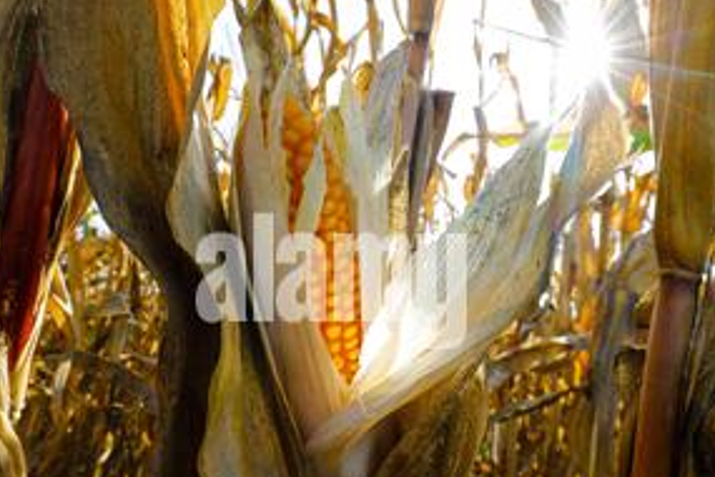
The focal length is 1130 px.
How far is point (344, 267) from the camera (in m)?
0.617
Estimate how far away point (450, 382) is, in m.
0.588
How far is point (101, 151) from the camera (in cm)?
56.6
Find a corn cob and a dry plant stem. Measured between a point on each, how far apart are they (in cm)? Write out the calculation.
Corn cob: pixel (332, 239), depth ≈ 62.8 cm
Dry plant stem: pixel (656, 463), depth ≈ 55.8 cm
Difference across the image ≈ 19.6 cm
Depth difference = 62.8 − 55.8 = 7.0 cm
Distance = √(difference across the image² + depth difference²) = √(19.6² + 7.0²) = 20.8 cm
